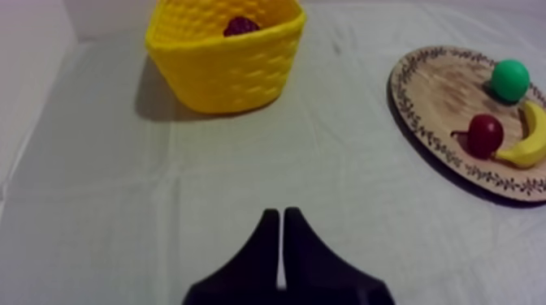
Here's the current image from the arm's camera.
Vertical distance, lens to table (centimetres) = 27.3
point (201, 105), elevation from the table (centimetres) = 1.9
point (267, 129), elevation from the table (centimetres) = 0.0
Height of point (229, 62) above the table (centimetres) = 8.6
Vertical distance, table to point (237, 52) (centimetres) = 9.8
